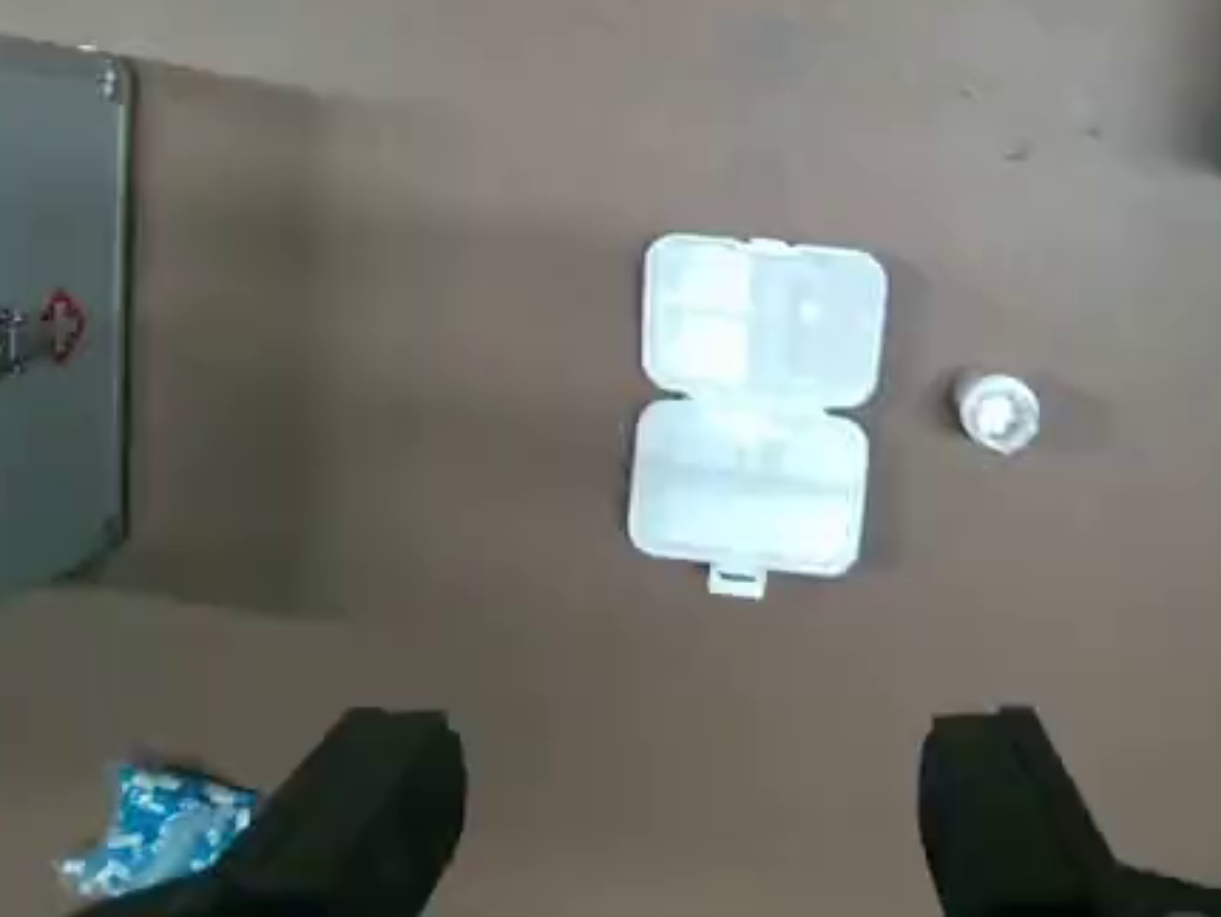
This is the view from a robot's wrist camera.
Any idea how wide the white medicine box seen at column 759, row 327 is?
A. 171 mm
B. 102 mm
B
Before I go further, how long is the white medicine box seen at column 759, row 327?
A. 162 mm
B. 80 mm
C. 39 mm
A
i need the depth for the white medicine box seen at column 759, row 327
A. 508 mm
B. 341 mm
A
